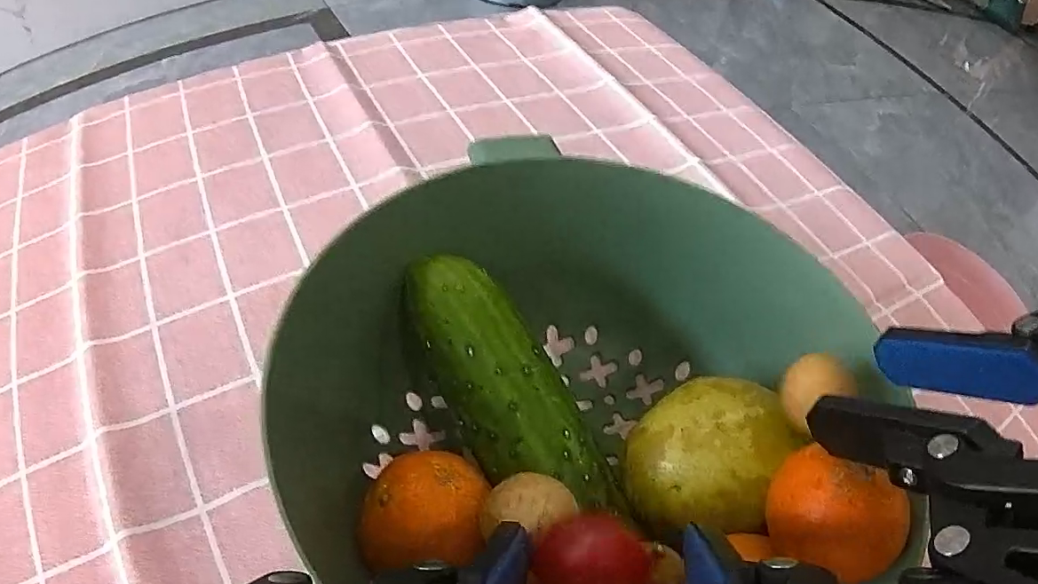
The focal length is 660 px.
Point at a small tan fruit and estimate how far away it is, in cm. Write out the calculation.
Position in the image: (524, 499)
Edges: (481, 528), (564, 485)
Apparent size = √((564 - 481)² + (528 - 485)²) = 93 px
Physical size ≈ 2.5 cm
Distance = focal length · physical size / apparent size = 660 · 2.5 / 93 = 17.7 cm
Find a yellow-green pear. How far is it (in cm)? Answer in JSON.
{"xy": [701, 451], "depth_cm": 19.4}
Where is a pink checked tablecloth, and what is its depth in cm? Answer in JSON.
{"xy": [155, 280], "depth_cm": 24.6}
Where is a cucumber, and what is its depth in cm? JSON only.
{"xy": [495, 382], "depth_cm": 19.7}
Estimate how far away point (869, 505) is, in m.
0.163
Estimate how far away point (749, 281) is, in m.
0.241
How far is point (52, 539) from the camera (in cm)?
17.4
